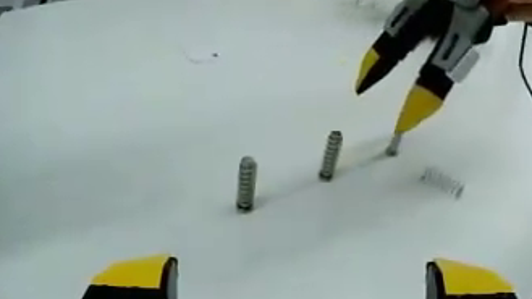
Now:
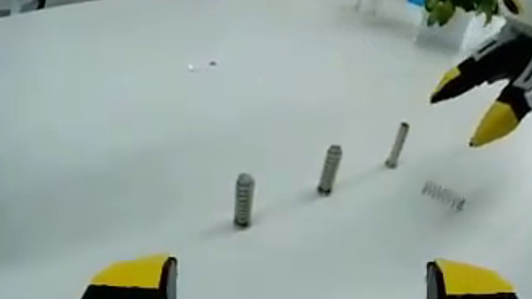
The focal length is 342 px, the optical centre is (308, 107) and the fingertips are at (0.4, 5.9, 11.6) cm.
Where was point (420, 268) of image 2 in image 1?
[419, 266]
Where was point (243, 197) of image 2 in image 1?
[246, 181]
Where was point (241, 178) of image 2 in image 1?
[244, 161]
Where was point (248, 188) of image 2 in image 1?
[250, 171]
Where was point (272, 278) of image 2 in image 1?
[274, 261]
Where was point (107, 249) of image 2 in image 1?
[110, 239]
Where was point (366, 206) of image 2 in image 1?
[366, 193]
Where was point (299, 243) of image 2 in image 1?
[301, 227]
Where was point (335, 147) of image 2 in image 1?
[336, 133]
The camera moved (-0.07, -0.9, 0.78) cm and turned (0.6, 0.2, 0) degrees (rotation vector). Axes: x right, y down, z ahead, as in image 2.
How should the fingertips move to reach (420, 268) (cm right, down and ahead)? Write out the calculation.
Match in image 1: (419, 266)
Lens distortion: too large to triangulate
Depth by eye ≈ 27.8 cm
Right of the camera ≈ 10.3 cm
Down from the camera ≈ 14.8 cm
From the fingertips = (right, down, depth) − fingertips = (10.3, 14.8, 27.8) − (0.4, 5.9, 11.6) = (9.9, 8.9, 16.2) cm
Between the fingers? no
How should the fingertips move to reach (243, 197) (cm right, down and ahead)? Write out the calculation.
Match in image 1: (246, 181)
Lens distortion: too large to triangulate
Depth by eye ≈ 27.4 cm
Right of the camera ≈ -5.4 cm
Down from the camera ≈ 7.5 cm
From the fingertips = (right, down, depth) − fingertips = (-5.4, 7.5, 27.4) − (0.4, 5.9, 11.6) = (-5.8, 1.6, 15.8) cm
Between the fingers? no
